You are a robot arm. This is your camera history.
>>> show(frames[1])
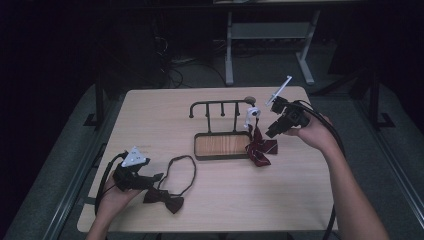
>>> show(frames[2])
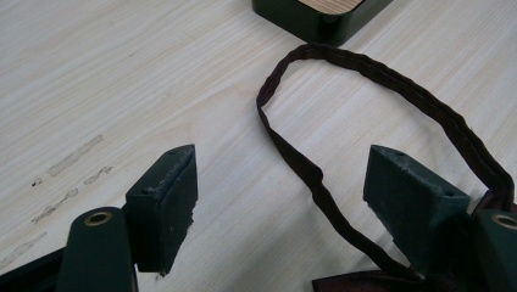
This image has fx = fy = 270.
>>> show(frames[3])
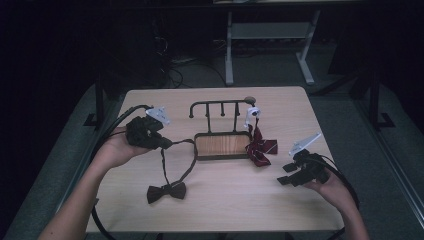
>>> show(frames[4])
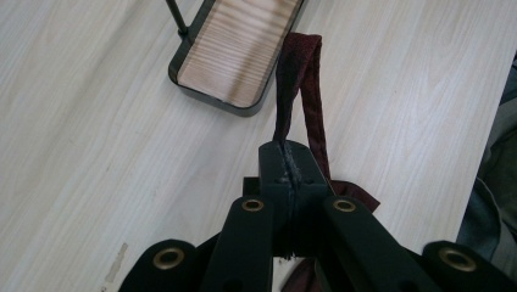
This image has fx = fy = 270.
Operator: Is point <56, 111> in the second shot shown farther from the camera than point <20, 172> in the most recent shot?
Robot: nope
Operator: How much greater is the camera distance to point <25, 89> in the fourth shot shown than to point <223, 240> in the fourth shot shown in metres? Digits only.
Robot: 0.234
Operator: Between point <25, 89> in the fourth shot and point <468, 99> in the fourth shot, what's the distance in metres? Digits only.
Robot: 0.481
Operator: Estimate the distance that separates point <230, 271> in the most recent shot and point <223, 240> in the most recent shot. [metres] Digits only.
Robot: 0.009
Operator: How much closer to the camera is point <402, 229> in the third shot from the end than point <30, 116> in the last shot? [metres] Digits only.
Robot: 0.207
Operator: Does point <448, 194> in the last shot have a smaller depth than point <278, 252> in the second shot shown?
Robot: nope
